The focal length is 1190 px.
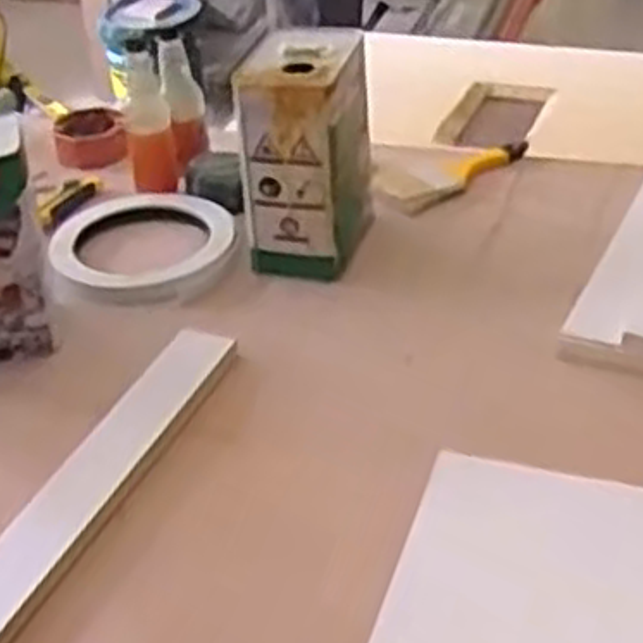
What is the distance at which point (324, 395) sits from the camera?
3.634 feet

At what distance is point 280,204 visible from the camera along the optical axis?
48.83 inches

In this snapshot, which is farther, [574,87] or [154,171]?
[574,87]

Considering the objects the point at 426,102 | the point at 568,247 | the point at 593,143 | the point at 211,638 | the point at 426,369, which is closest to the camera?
the point at 211,638

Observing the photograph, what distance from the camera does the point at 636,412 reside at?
109.5cm

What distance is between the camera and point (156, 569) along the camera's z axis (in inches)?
37.02

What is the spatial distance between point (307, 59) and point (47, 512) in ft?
1.743

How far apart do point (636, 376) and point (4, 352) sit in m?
0.609

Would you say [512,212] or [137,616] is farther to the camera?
[512,212]

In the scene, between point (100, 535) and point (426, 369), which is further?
point (426, 369)

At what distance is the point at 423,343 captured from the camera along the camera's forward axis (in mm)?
1177

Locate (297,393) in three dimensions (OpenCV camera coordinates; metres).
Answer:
(-0.023, 0.066, 1.107)

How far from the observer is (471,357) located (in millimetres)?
1154

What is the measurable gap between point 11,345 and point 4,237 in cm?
12.4

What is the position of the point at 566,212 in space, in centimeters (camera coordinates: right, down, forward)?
(27.4, -12.3, 135.3)

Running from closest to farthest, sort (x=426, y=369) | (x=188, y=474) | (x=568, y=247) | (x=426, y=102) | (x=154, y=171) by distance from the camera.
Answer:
1. (x=188, y=474)
2. (x=426, y=369)
3. (x=568, y=247)
4. (x=154, y=171)
5. (x=426, y=102)

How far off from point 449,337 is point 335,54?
1.046 ft

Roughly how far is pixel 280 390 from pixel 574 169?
54.6 centimetres

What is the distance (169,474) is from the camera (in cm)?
102.5

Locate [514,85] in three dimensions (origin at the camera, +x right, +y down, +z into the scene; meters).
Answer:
(0.281, -0.345, 1.736)

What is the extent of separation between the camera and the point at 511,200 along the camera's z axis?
1380 millimetres

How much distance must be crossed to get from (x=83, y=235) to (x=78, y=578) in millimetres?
515

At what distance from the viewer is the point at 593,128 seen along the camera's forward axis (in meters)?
1.621
